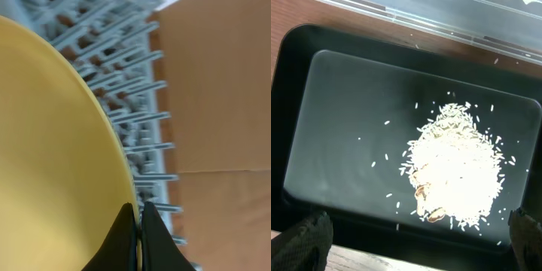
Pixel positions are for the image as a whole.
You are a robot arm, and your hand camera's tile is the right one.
Prompt: Current distance from fingertips to the black bin at (289, 143), in inches? Digits only.
Response: 8.0

